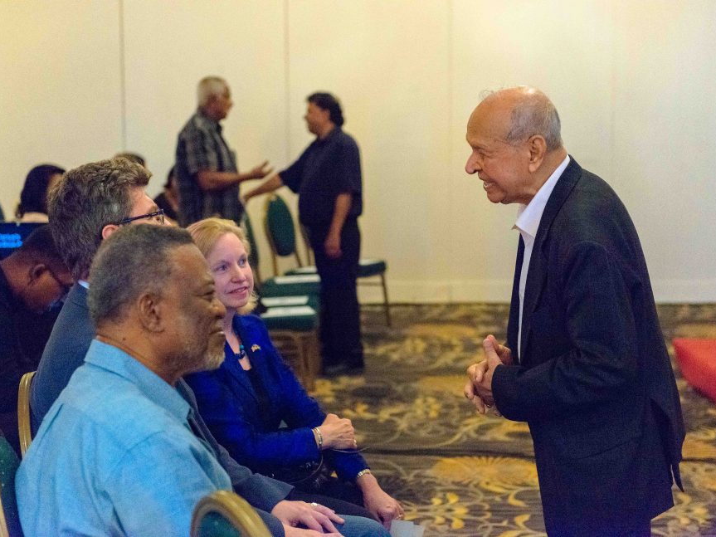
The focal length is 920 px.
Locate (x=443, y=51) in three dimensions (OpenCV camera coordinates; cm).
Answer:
(74, -189, 798)

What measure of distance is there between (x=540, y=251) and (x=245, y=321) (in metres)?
0.92

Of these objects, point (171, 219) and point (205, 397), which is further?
point (171, 219)

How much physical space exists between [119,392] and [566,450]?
101cm

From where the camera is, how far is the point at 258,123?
8.05 metres

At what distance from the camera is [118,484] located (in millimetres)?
1350

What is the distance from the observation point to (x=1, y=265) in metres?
2.81

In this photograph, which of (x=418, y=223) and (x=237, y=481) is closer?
(x=237, y=481)

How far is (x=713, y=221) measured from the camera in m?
8.04

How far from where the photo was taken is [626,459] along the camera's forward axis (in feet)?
6.39

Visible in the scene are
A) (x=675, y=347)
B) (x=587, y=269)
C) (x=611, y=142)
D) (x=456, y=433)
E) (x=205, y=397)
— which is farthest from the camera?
(x=611, y=142)

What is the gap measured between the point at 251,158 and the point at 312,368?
3.28 meters

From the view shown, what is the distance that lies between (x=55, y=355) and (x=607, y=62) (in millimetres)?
6882

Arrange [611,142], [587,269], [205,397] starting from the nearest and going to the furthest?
[587,269] → [205,397] → [611,142]

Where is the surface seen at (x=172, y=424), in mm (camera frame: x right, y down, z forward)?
(-283, 239, 1407)

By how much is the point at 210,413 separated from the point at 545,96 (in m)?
1.12

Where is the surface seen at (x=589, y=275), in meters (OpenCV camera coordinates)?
(0.47, 0.01, 1.86)

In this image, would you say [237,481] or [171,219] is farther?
[171,219]

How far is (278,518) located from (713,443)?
290cm

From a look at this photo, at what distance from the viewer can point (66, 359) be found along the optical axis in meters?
1.90

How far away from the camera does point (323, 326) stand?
6.00m

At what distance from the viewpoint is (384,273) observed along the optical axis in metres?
7.76

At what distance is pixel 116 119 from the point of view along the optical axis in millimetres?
8069
